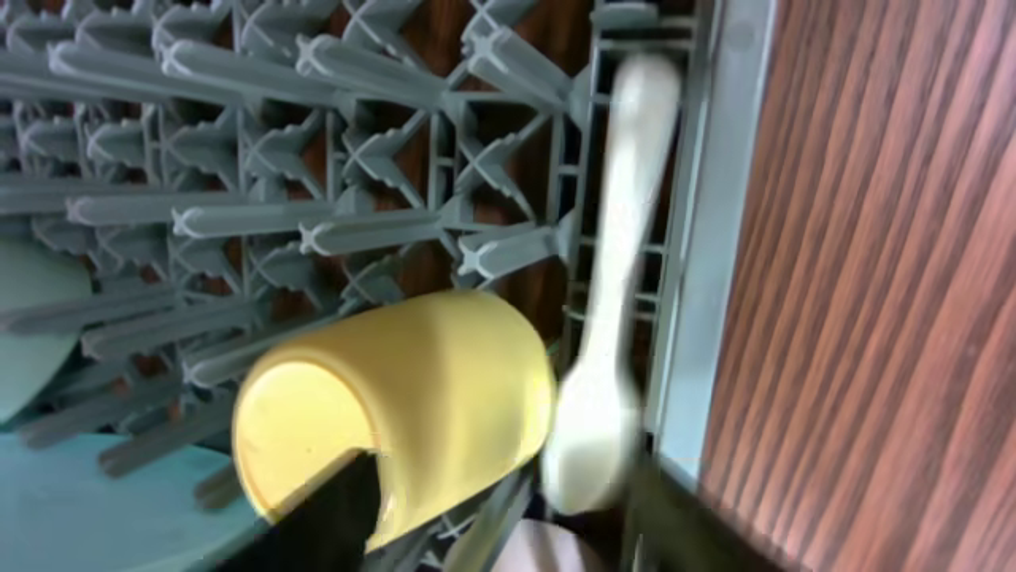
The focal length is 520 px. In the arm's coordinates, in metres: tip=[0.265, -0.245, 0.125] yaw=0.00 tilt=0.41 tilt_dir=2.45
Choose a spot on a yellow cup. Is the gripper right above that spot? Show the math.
Yellow cup: pixel (431, 399)
Spot straight below the gripper: (592, 334)
Error right in the image ≈ -0.029 m
Error up in the image ≈ 0.000 m
Image right, in the arm's axes = (cos(yaw), sin(yaw)) = (cos(0.00), sin(0.00)) = (1.000, 0.000)
Image up, in the arm's axes = (-sin(yaw), cos(yaw)) = (0.000, 1.000)
Move = error right × image right + error up × image up = -0.029 × (1.000, 0.000) + 0.000 × (0.000, 1.000) = (-0.029, 0.000) m
New position = tip + move = (0.265, -0.245) + (-0.029, 0.000) = (0.236, -0.245) m
Distance to move = √((-0.029)² + 0.000²) = 0.029 m
Lined up (within 0.02 m)? 0.029 ≥ 0.02, so no
